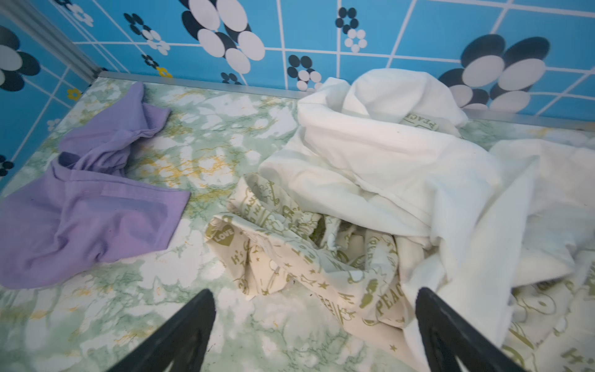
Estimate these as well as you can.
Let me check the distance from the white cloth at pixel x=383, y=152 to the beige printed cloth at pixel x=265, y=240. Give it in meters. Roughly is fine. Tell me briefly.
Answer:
About 0.16 m, straight-line.
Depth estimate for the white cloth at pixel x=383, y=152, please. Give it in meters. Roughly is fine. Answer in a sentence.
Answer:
It's 0.24 m away.
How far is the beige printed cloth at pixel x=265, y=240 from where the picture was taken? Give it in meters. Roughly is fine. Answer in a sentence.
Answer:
The camera is 0.20 m from the beige printed cloth at pixel x=265, y=240.
